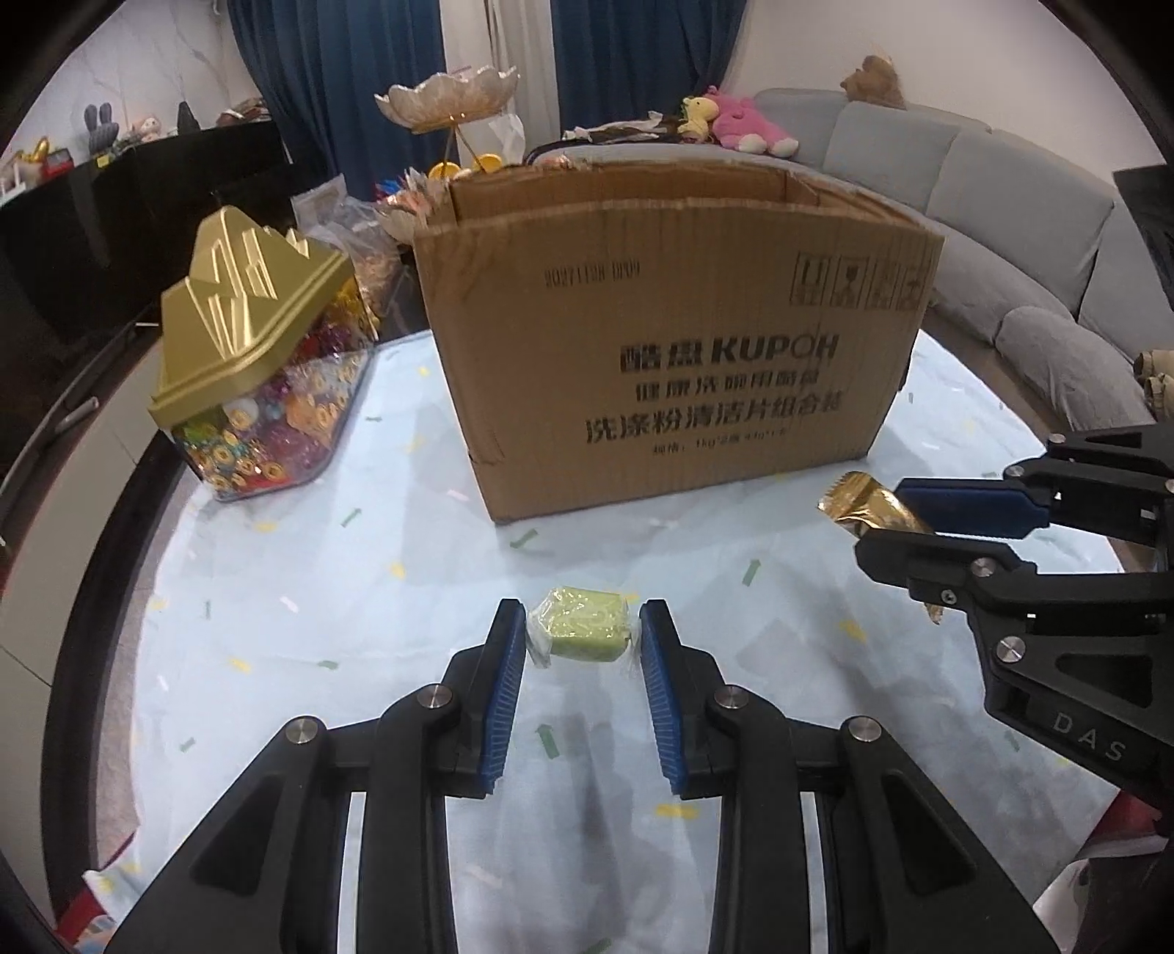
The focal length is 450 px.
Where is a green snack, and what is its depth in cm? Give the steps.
Location: (585, 624)
Edges: (532, 618), (630, 631)
Span in the image = sqrt((630 - 532)^2 + (631 - 618)^2) = 99 px
Physical span: about 2.7 cm
Depth = focal length * physical span / span in the image = 450 * 2.7 / 99 = 12.3 cm
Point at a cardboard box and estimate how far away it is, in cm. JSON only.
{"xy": [642, 329], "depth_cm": 15.9}
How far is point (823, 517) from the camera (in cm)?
21.8
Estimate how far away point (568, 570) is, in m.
0.212
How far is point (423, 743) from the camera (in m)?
0.064
